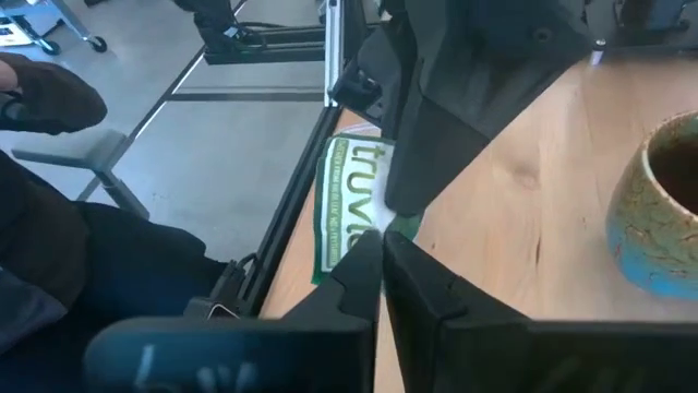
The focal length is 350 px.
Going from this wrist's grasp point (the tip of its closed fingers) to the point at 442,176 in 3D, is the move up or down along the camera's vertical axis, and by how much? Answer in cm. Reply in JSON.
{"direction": "up", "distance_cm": 2.5}

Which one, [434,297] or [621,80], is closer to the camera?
[434,297]

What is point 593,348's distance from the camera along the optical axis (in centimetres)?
3.4

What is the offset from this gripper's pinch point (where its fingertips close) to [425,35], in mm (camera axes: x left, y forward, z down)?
(-15, 9, -73)

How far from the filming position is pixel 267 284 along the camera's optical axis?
344mm

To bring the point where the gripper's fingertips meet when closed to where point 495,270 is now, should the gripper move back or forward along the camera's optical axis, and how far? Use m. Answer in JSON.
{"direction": "forward", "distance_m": 0.191}

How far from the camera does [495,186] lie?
35.0cm

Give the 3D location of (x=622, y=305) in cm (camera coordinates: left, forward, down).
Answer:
(-20.6, 26.4, 8.1)

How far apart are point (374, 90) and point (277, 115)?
181.5cm

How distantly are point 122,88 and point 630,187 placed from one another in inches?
119.23

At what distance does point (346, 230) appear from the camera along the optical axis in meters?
0.108

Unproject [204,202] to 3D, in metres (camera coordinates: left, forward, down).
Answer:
(0.674, 1.653, 0.025)

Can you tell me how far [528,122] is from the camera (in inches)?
15.37

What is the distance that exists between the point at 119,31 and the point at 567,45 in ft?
13.360

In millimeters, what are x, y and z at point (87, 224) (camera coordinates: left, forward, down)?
(500, 673, 52)

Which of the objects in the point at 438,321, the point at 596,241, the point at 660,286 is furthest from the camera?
the point at 596,241

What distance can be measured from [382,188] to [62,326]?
0.711 meters

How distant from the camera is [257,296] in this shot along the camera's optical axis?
334 mm

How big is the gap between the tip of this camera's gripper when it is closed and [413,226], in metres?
0.015

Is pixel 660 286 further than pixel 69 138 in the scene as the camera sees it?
No

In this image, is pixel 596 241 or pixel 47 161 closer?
pixel 596 241

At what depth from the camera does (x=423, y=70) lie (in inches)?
4.47

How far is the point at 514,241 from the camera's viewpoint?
31.2 cm

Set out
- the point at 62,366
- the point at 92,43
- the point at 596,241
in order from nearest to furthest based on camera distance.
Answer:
the point at 596,241
the point at 62,366
the point at 92,43

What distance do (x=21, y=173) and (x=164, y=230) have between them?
24.7 cm

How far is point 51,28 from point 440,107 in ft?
15.201

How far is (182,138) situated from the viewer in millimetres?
2006
